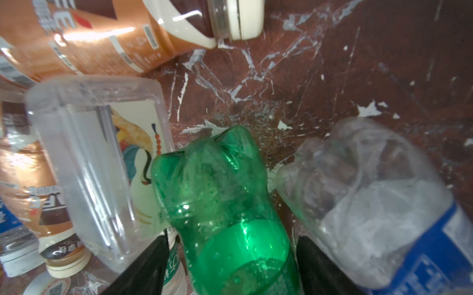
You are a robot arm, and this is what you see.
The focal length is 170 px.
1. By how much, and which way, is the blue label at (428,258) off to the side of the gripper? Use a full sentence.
Taken left-right from the claw, the blue label at (428,258) is located 7.7 centimetres right.
